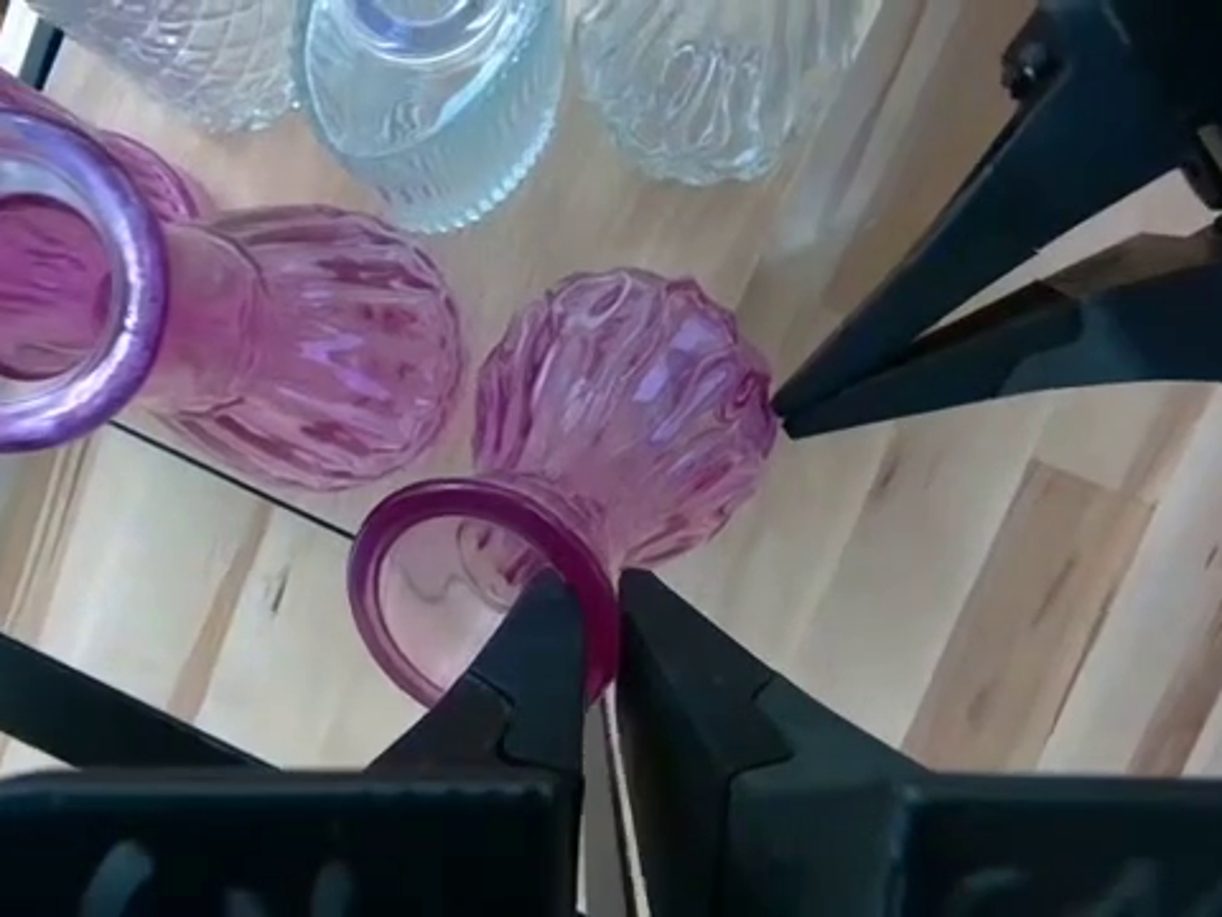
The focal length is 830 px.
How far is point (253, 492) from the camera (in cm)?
27.4
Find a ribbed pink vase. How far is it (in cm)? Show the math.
Location: (622, 419)
Edge pixels: (412, 696), (711, 302)
Apparent span = √((711 − 412)² + (696 − 302)²) = 495 px
Actual span ≈ 8.7 cm
Distance from the camera = focal length × actual span ÷ apparent span = 830 × 8.7 ÷ 495 = 14.6 cm
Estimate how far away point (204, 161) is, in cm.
22.2
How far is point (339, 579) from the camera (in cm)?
27.4
